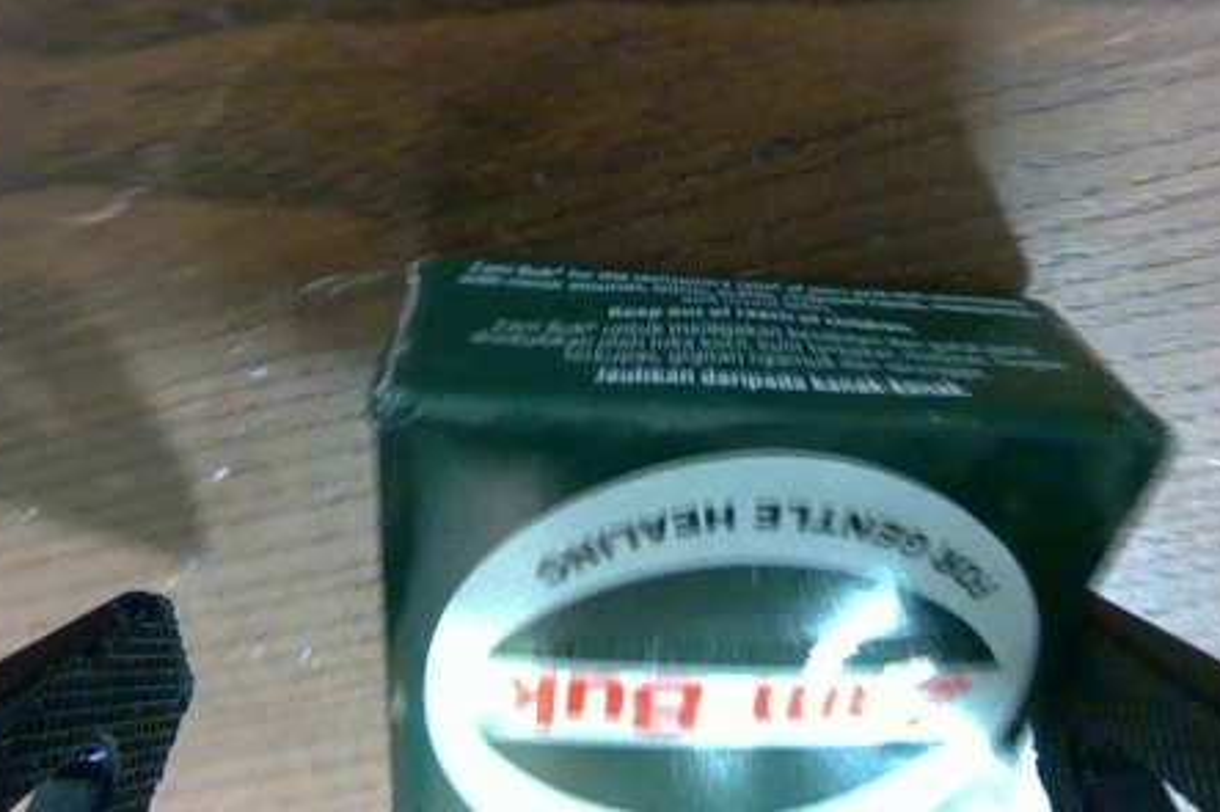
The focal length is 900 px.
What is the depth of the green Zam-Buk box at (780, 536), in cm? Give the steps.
Actual span ≈ 6.0 cm
Endpoints: (384, 536), (1111, 536)
Apparent span = 1111 − 384 = 727 px
Depth = focal length × actual span ÷ apparent span = 900 × 6.0 ÷ 727 = 7.4 cm
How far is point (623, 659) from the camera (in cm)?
7.5
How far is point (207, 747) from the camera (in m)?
0.121
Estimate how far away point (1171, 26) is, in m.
0.081
